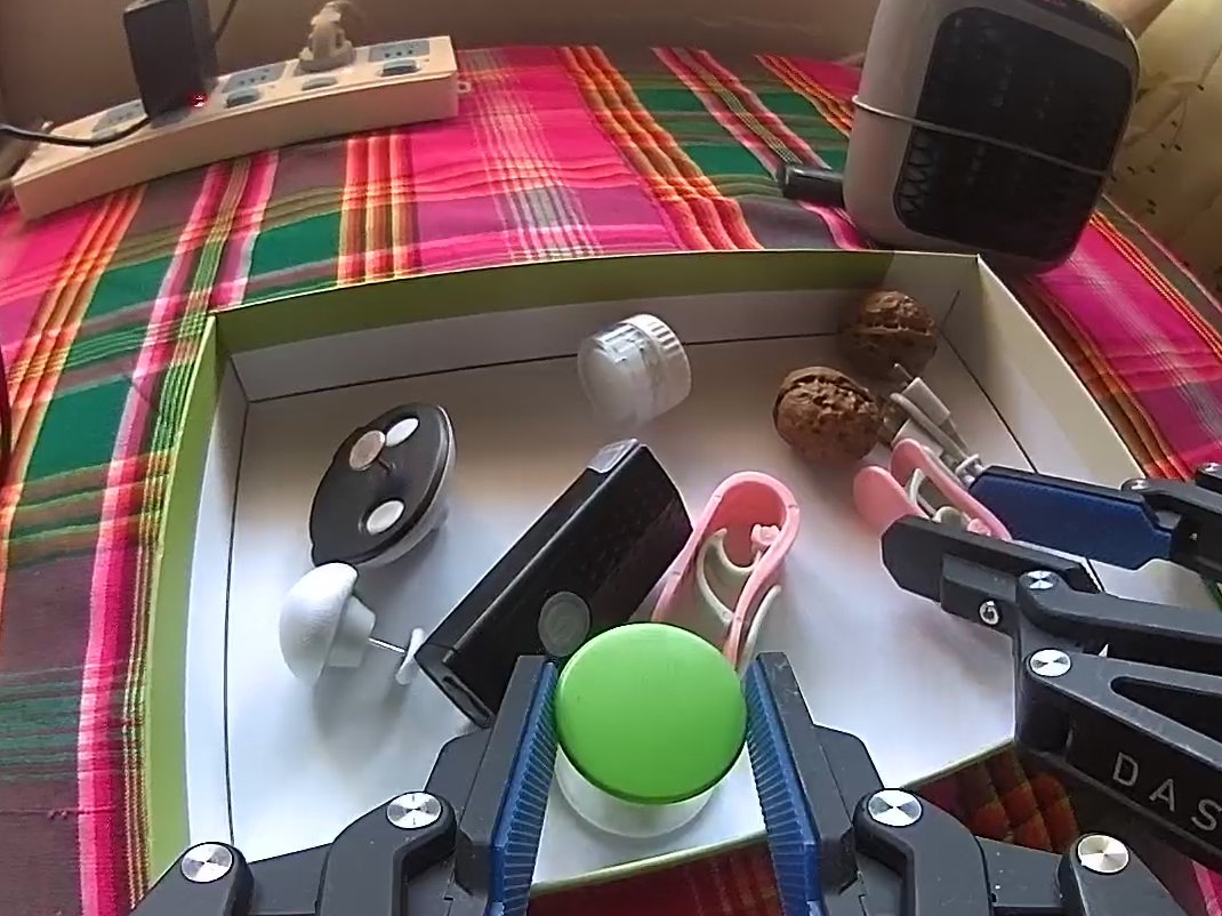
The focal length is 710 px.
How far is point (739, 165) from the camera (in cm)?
30.2
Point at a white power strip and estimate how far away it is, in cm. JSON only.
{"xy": [238, 112], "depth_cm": 25.8}
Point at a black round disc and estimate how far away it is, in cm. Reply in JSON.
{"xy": [380, 483], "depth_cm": 14.7}
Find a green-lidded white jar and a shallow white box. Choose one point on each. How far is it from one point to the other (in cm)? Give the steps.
Green-lidded white jar: at (649, 713), depth ≈ 10.4 cm
Shallow white box: at (225, 621), depth ≈ 14.0 cm
Difference across the image ≈ 9.8 cm
Depth difference = 14.0 − 10.4 = 3.6 cm
Total distance = √(difference across the image² + depth difference²) = √(9.8² + 3.6²) = 10.4 cm
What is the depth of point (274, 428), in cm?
17.5
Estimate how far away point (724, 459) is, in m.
0.188
